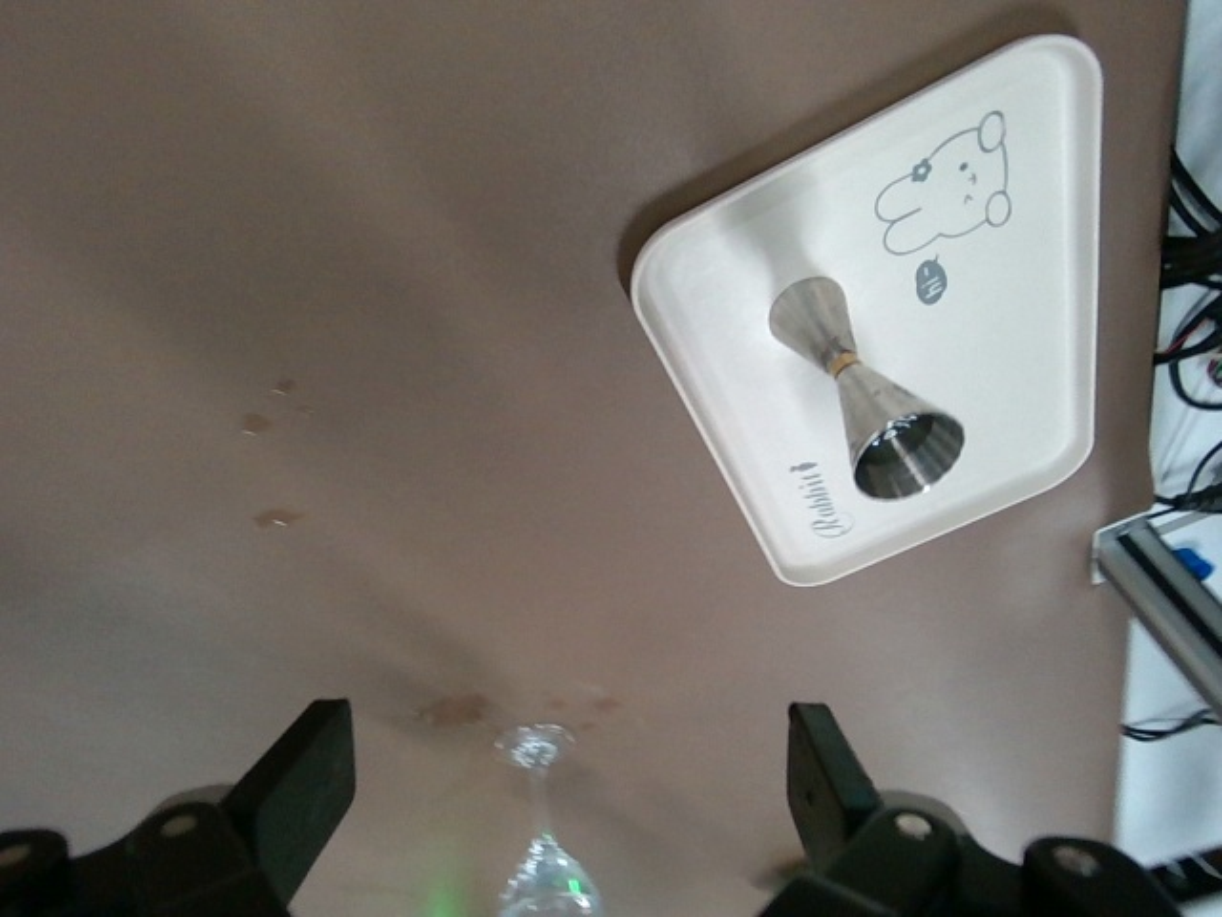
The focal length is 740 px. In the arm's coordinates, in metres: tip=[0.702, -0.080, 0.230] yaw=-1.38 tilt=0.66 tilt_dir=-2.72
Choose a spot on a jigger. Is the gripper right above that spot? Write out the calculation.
Jigger: pixel (905, 444)
Spot straight below the gripper: (498, 267)
Error right in the image ≈ 0.150 m
Error up in the image ≈ -0.038 m
Image right, in the arm's axes = (cos(yaw), sin(yaw)) = (cos(-1.38), sin(-1.38)) = (0.190, -0.982)
Image up, in the arm's axes = (-sin(yaw), cos(yaw)) = (0.982, 0.190)
Move = error right × image right + error up × image up = 0.150 × (0.190, -0.982) + (-0.038) × (0.982, 0.190) = (-0.009, -0.155) m
Goal = tip + move = (0.702, -0.080) + (-0.009, -0.155) = (0.693, -0.235) m
Distance to move = √((-0.009)² + (-0.155)²) = 0.155 m
Lined up (within 0.02 m)? 0.155 ≥ 0.02, so no
